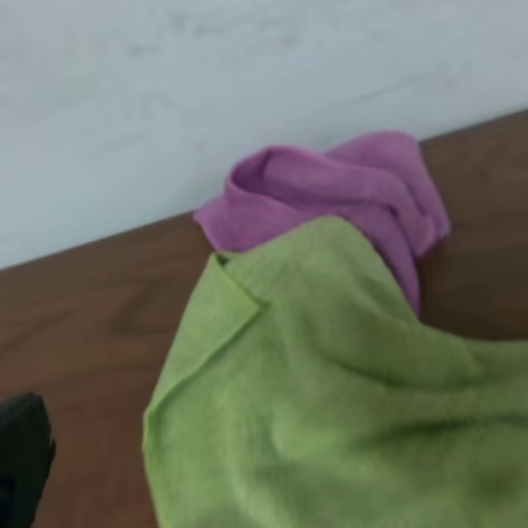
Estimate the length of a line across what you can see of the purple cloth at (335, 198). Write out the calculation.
True span ≈ 15.4 cm
Opposite edges: (235, 168), (445, 233)
Span in the image = √((445 - 235)² + (233 - 168)²) = 220 px
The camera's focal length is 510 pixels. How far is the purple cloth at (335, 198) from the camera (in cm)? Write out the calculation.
Distance from the camera = focal length · true span / span in the image = 510 · 15.4 / 220 = 35.7 cm
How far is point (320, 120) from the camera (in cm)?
40.3
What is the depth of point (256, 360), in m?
0.305
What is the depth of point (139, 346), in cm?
34.2
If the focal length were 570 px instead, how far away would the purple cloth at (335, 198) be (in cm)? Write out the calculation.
Distance from the camera = focal length · true span / span in the image = 570 · 15.4 / 220 = 39.9 cm
